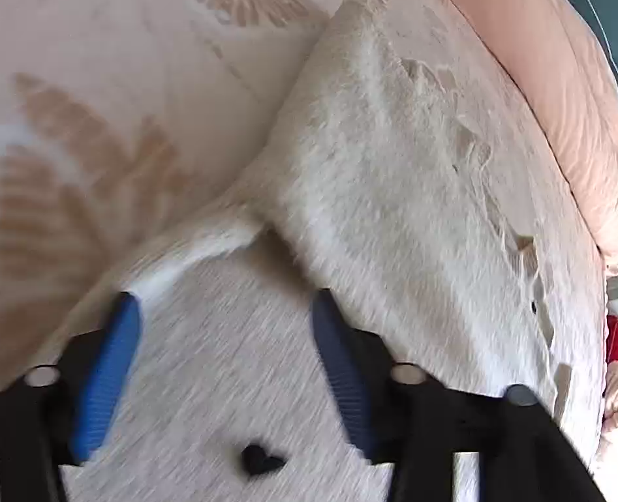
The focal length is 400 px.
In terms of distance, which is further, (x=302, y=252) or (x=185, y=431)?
(x=302, y=252)

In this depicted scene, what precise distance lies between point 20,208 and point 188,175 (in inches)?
2.68

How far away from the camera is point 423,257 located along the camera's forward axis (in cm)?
24.1

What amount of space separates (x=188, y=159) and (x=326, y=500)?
167mm

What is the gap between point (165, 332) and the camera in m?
0.132

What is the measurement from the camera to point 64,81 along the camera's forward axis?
11.9 centimetres

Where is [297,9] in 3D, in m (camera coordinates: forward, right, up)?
(0.229, -0.002, 0.156)

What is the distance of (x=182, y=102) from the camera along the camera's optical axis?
0.155 m

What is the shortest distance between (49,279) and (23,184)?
3.3 centimetres

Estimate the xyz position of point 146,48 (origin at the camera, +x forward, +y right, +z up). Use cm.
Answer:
(14.6, -6.7, 8.7)

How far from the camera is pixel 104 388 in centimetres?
7.6

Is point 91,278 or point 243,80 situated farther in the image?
point 243,80

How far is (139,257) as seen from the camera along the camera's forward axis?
4.73 inches

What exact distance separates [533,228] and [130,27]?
53.9 cm

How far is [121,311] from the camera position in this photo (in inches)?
3.65

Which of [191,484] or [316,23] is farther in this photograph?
[316,23]

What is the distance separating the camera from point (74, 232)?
0.117m

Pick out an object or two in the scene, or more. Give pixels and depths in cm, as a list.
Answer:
- black heart (260, 459): 14.1 cm
